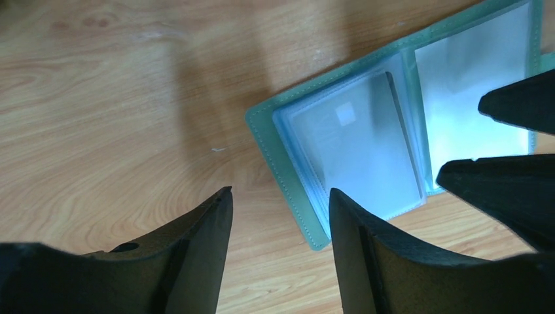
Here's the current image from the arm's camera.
What's the distance between the gripper's fingertips and the card holder near x=359, y=132? Use millimeters. Format: JSON
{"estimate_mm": 52}

